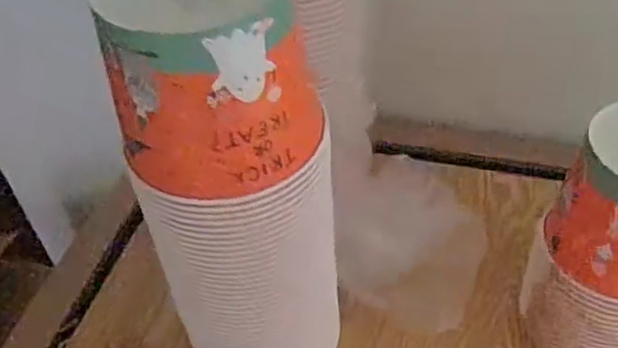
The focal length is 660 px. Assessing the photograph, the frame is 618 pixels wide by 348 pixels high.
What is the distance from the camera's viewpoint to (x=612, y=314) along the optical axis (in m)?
0.644

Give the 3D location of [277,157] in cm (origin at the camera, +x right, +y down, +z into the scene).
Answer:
(-2.2, -1.2, 47.2)

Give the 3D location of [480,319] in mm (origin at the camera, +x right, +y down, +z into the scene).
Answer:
(192, 163, 713)

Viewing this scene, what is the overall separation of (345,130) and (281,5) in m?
0.359

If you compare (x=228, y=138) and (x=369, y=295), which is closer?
(x=228, y=138)

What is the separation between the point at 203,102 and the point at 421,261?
1.425 feet

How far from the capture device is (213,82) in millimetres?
419

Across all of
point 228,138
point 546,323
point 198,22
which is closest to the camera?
point 198,22

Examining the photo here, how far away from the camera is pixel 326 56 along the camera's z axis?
0.747 m

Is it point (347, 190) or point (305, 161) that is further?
point (347, 190)

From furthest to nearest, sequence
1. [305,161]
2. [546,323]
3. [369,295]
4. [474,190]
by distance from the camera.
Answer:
[474,190]
[369,295]
[546,323]
[305,161]

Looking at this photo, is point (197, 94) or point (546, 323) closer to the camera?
point (197, 94)

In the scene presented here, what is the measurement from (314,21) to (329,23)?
0.058ft

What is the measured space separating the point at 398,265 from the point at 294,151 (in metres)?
0.341

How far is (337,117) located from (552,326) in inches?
13.15

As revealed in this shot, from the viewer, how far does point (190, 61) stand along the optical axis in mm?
408

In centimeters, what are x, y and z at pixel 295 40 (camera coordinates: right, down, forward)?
(-0.8, -8.8, 44.6)

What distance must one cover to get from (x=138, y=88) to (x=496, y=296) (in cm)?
48.8

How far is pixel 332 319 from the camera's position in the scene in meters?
0.696

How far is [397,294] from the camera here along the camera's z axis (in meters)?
0.758

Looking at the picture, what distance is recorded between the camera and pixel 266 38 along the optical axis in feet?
1.387

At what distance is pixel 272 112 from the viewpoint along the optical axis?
450 mm

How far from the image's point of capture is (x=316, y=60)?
75.1 cm
